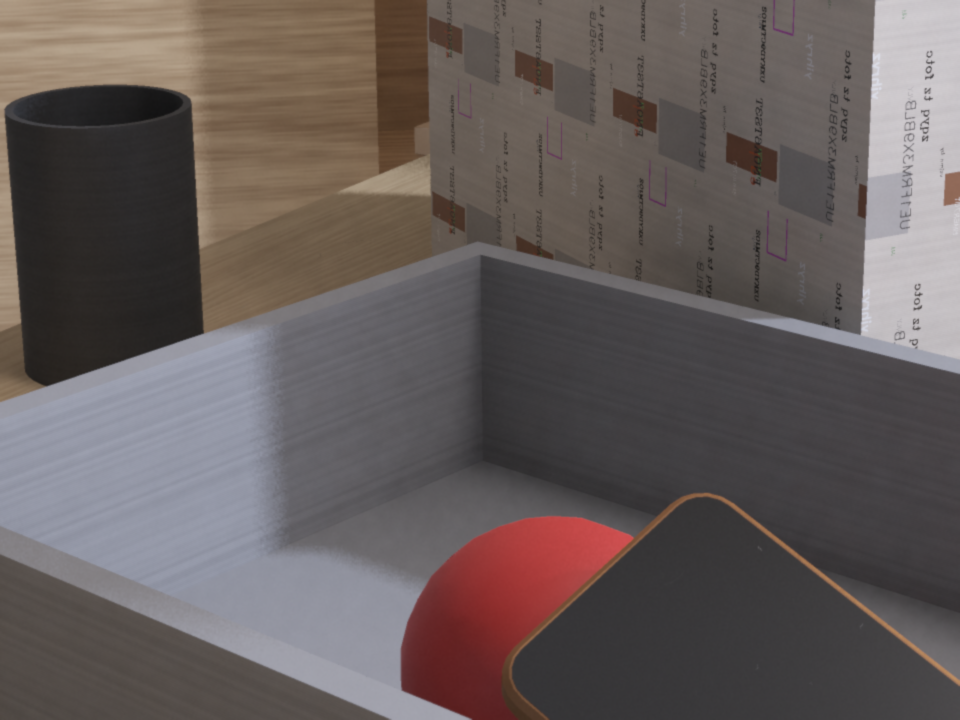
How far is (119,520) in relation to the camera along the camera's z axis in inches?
27.24

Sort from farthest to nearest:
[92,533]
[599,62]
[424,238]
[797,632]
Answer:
[424,238], [599,62], [92,533], [797,632]

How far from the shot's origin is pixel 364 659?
673mm

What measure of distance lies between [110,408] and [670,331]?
0.573 feet

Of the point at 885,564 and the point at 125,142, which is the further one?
the point at 125,142

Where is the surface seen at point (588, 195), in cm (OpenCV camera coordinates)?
(3.8, -5.8, 86.0)

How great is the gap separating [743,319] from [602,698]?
227mm

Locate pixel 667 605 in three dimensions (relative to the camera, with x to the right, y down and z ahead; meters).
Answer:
(0.041, 0.054, 0.532)

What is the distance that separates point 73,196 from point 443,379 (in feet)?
0.54

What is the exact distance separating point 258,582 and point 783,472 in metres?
0.16

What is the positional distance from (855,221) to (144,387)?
0.21 metres

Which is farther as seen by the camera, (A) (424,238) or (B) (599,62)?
(A) (424,238)

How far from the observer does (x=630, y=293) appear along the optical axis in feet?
2.46

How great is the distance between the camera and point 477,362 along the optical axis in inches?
31.42

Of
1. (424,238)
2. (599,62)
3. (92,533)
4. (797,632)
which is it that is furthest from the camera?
(424,238)

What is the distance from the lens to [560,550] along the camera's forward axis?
1.840 feet

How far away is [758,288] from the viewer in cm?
77.1

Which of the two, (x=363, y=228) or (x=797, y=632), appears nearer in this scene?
(x=797, y=632)

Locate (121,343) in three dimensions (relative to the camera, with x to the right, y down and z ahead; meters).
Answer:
(-0.130, -0.006, 0.881)

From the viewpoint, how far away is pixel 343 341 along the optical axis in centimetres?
74.7

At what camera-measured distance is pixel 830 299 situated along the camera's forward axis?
0.74 metres

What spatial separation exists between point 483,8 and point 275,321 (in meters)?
0.23

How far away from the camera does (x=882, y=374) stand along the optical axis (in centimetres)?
69.3
